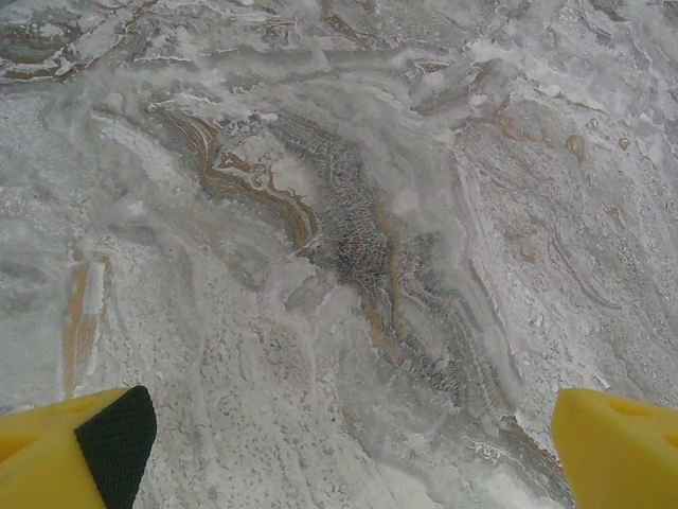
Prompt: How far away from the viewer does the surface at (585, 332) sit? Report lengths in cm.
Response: 19.8cm.

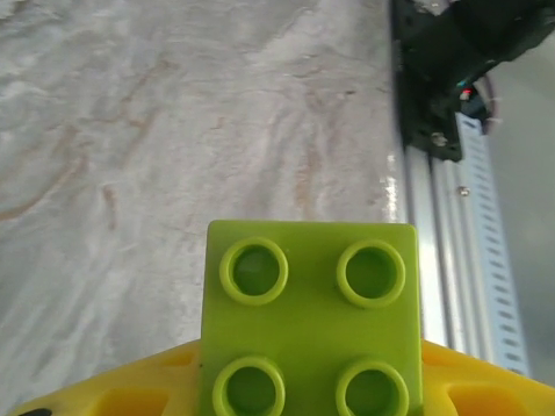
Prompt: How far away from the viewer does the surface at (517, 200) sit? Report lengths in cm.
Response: 44.2cm.

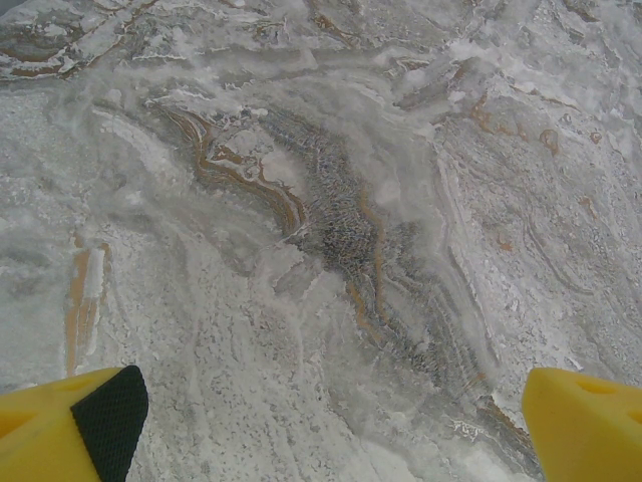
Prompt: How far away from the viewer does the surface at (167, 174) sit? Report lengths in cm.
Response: 17.1cm.

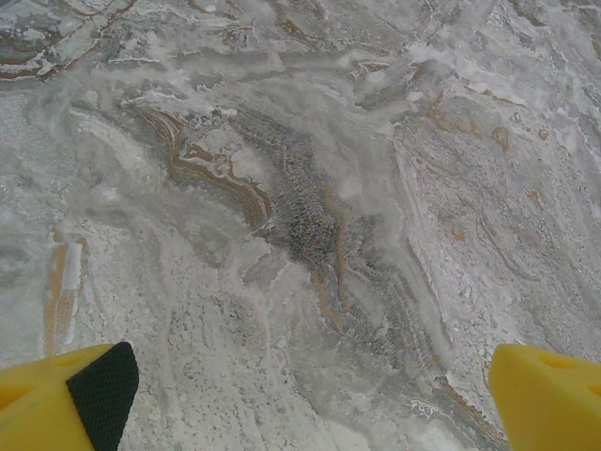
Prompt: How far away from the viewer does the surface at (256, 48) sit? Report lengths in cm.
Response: 20.1cm.

